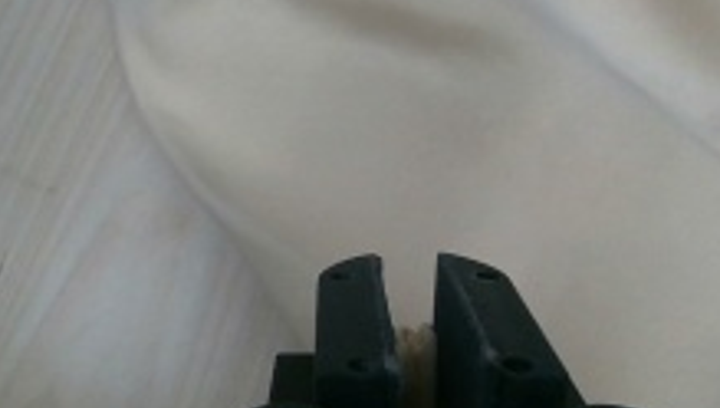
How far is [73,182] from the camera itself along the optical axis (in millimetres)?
185

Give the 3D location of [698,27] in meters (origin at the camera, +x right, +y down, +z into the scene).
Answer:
(0.076, -0.039, 0.164)

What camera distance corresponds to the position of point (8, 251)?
18.4 centimetres

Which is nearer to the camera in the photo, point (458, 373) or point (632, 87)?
point (458, 373)

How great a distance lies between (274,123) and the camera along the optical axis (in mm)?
178

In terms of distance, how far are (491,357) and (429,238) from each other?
0.290 feet

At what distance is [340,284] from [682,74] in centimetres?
10.8

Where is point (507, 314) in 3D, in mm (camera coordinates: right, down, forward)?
(18, 14, 89)

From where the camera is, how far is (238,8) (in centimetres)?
18.5

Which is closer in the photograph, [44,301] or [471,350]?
[471,350]

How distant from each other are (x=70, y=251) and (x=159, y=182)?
1.16 inches

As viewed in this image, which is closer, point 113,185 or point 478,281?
point 478,281

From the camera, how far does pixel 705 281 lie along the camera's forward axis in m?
0.152

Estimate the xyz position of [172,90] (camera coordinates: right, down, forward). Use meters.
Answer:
(-0.048, -0.028, 0.182)

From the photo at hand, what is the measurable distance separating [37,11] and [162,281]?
85mm

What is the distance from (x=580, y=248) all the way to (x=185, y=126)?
100 millimetres

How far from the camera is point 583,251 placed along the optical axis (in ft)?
0.530

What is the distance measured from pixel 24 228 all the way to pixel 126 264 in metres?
0.031

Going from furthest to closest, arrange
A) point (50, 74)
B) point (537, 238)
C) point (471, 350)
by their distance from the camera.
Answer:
point (50, 74)
point (537, 238)
point (471, 350)

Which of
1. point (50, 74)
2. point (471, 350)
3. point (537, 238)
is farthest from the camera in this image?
point (50, 74)

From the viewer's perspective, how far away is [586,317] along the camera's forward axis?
0.157m

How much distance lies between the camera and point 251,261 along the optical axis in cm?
17.2

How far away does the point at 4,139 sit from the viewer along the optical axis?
0.192 m
